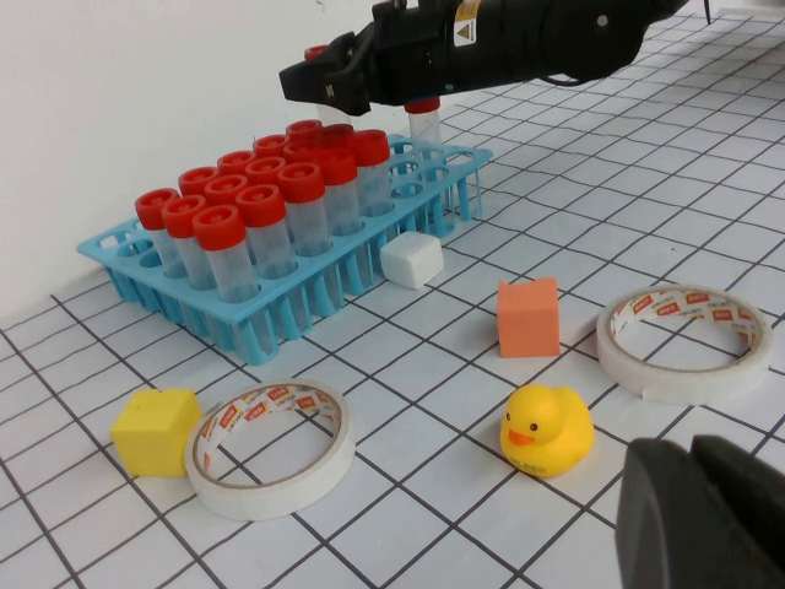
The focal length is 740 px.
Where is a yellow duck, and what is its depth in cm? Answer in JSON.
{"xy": [547, 428], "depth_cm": 37.6}
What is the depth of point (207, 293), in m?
0.49
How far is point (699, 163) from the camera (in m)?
0.69
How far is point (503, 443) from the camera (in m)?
0.39
